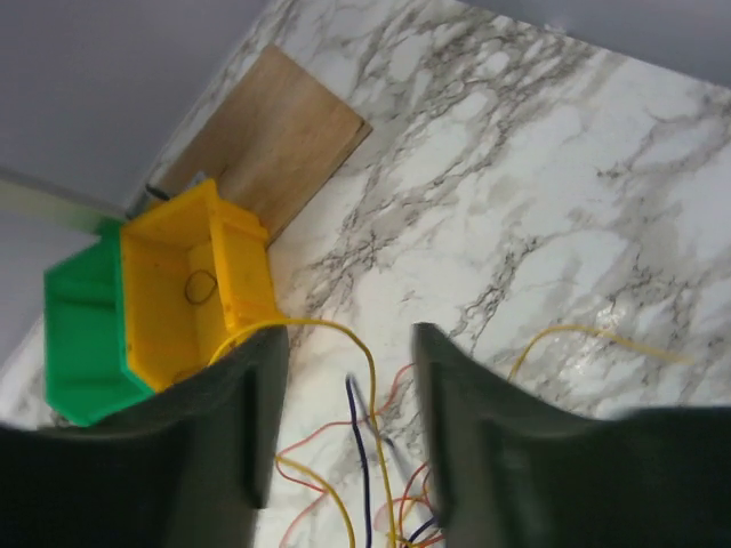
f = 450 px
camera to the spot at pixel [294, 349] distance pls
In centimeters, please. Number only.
41.5
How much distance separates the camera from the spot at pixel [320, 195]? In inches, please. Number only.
17.9
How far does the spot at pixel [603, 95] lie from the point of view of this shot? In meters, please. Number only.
0.337
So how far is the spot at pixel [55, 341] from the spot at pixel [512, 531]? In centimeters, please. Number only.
52.1
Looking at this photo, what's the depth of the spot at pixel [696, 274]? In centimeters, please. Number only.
27.5
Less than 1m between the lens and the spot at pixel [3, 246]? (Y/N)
Y
